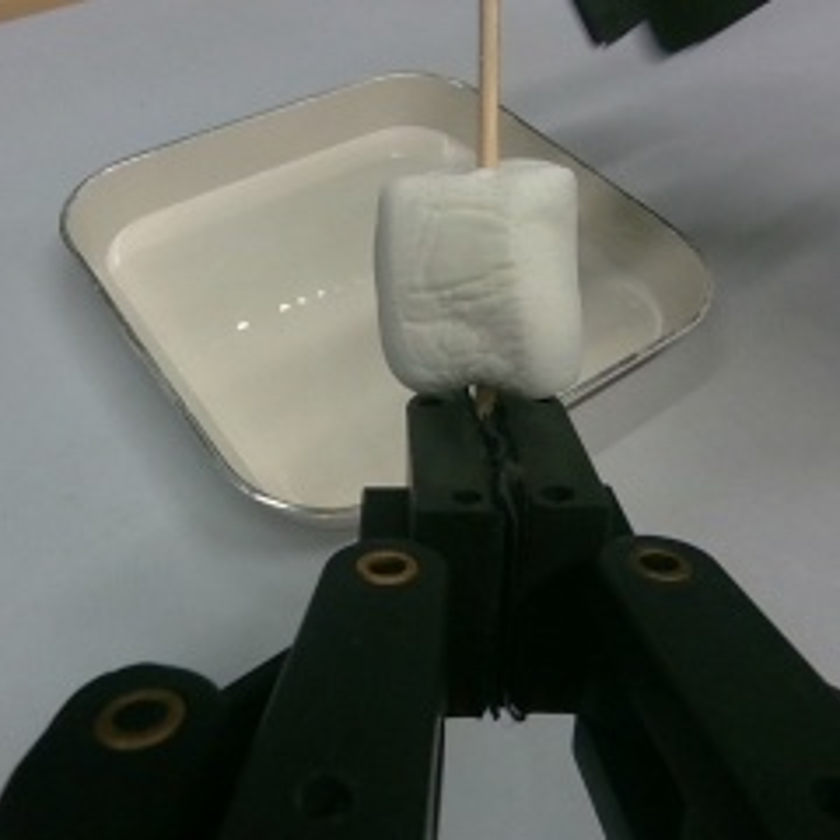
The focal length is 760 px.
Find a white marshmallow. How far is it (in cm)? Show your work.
Location: (474, 229)
Endpoints: (376, 280), (575, 280)
Apparent span = 575 - 376 = 199 px
Actual span: about 2.5 cm
Depth = focal length * actual span / apparent span = 760 * 2.5 / 199 = 9.5 cm
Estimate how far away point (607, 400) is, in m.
0.210
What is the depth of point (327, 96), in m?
0.266
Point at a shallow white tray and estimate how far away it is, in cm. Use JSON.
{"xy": [218, 229], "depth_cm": 24.6}
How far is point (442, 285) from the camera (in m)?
0.094
